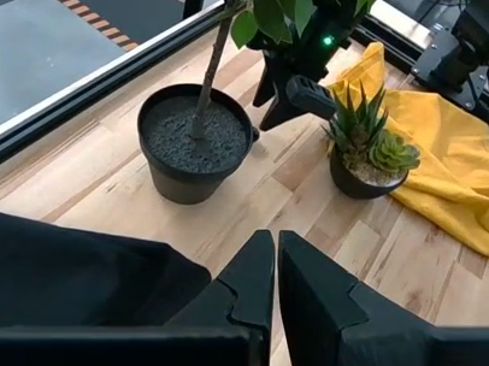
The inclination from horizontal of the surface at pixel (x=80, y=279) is 19°.
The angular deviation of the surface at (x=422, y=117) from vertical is 62°.
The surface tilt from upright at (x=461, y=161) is 87°.
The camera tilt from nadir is 34°.
